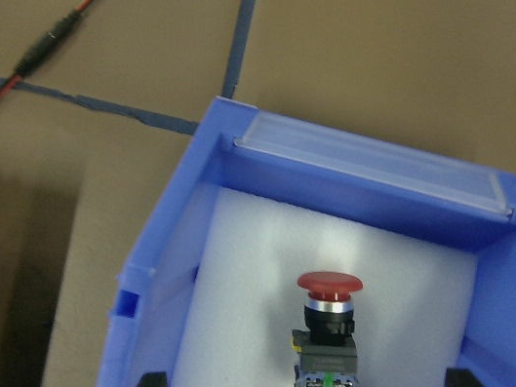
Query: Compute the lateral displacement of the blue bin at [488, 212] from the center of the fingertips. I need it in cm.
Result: right: 10.7 centimeters
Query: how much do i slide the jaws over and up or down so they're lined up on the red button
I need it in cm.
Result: right: 1.8 centimeters; up: 1.1 centimeters
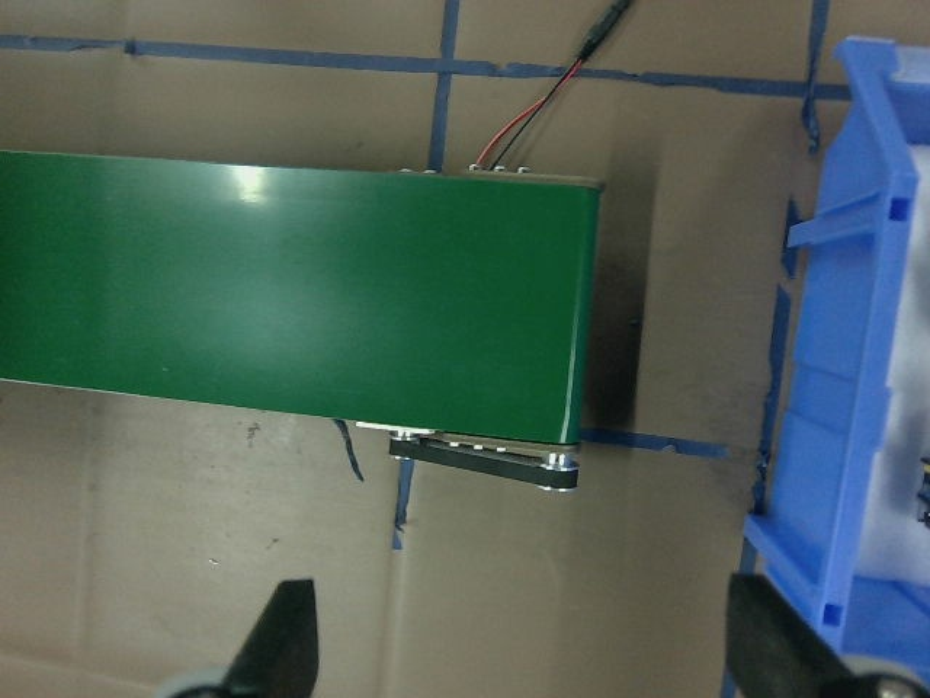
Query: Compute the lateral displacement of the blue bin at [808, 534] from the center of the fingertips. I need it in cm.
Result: right: 17.3 centimeters
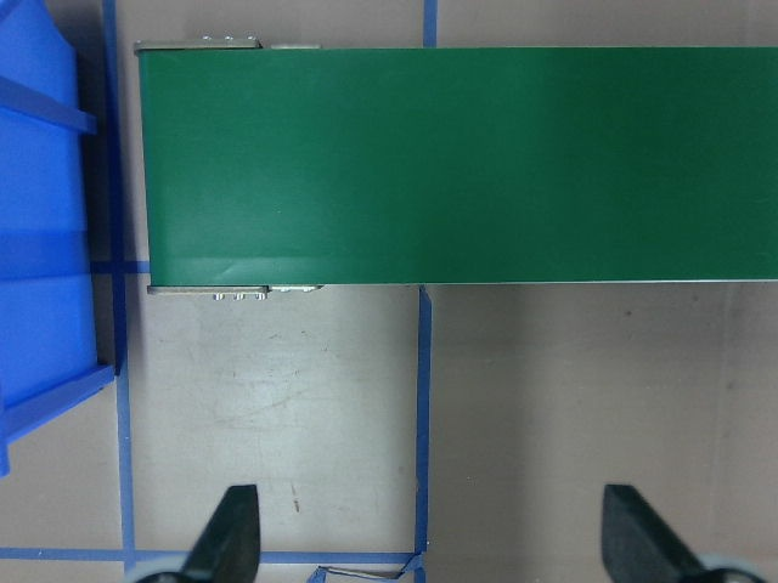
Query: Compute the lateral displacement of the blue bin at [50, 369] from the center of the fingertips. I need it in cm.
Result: left: 24.5 centimeters
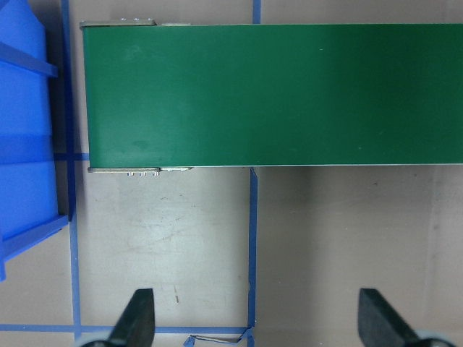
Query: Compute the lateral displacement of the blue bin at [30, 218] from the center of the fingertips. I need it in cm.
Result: left: 24.4 centimeters
